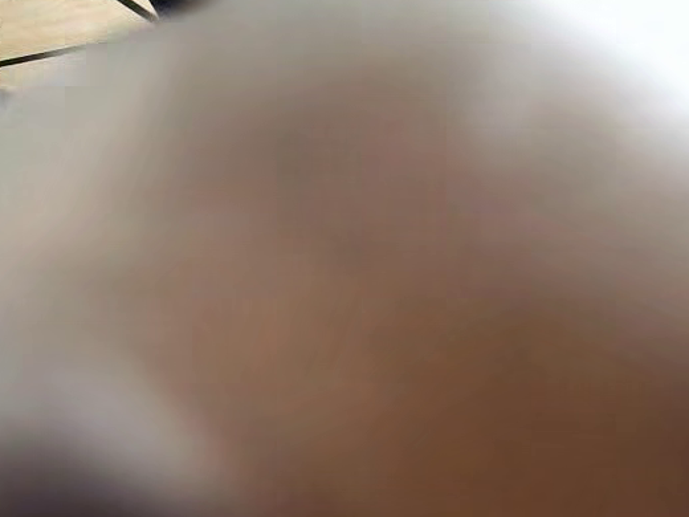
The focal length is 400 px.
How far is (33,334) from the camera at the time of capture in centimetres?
6.3

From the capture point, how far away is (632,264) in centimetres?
5.4

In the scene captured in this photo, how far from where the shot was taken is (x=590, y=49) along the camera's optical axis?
0.07 meters

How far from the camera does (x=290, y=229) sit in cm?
6.4

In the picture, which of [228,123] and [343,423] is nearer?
[343,423]

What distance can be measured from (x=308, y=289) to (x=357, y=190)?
0.02m

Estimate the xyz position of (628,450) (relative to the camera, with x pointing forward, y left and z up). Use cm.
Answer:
(4.7, -3.6, -2.4)

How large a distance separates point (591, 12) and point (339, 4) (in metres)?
0.04

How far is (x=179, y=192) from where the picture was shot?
69 mm

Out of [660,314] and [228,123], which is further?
[228,123]

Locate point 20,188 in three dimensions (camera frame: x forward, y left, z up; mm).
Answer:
(75, 56, 12)

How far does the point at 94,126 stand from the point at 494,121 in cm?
7.0

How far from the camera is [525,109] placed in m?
0.07

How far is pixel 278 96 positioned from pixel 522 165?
0.04 meters

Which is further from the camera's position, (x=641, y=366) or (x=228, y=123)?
(x=228, y=123)

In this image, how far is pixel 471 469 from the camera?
49mm

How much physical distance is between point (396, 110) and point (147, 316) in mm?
51

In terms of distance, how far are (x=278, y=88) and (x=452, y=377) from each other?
0.06 meters

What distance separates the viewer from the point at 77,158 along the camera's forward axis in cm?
7.5

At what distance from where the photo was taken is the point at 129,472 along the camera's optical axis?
0.176ft

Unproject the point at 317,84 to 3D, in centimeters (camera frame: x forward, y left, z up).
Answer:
(7.3, 0.5, 3.0)
